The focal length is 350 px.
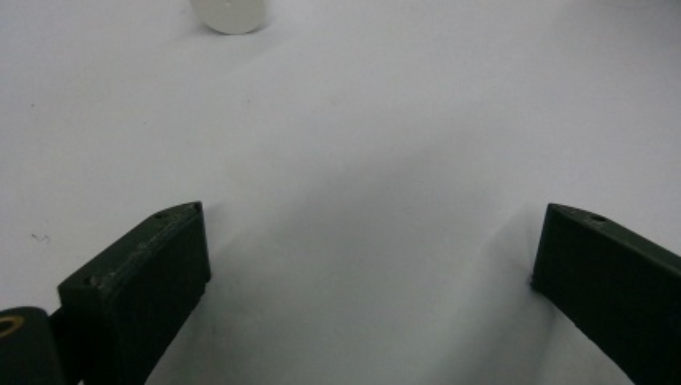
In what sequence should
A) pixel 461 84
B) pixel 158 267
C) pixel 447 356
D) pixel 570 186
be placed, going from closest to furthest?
pixel 158 267 → pixel 447 356 → pixel 570 186 → pixel 461 84

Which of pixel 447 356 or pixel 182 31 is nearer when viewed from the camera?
pixel 447 356

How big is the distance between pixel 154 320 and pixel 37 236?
7.5cm

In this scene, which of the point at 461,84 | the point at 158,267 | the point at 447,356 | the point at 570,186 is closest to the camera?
the point at 158,267

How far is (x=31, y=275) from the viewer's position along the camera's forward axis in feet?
0.331

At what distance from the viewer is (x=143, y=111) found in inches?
5.06

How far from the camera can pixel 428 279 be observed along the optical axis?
3.92 inches

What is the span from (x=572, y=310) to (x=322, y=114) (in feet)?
0.310

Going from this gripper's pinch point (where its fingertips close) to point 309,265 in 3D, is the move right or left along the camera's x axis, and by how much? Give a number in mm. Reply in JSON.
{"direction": "left", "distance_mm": 19}

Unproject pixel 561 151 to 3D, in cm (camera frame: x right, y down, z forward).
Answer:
(7.7, -1.4, 11.9)

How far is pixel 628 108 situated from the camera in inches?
5.01

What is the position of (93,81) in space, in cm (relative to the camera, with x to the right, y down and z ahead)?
(-9.7, -4.4, 13.6)

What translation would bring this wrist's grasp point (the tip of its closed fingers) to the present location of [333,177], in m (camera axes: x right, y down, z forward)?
(-0.013, -0.011, 0.003)

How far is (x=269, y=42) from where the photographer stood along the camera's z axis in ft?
0.476

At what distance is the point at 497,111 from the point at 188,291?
0.116 m

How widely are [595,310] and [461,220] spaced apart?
0.137 feet

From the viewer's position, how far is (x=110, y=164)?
118 mm

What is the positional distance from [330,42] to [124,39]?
0.088 meters

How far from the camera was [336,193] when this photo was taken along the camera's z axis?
0.112 m

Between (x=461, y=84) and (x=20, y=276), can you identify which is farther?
(x=461, y=84)

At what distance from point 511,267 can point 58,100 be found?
0.559 feet

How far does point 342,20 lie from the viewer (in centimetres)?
15.1

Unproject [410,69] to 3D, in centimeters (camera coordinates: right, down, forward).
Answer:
(2.8, -4.8, 13.7)

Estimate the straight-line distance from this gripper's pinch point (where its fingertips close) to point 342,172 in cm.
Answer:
1.6

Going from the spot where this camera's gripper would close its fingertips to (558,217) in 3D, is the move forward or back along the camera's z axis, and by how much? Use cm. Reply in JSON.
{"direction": "back", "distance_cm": 3.1}

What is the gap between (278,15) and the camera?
153 mm
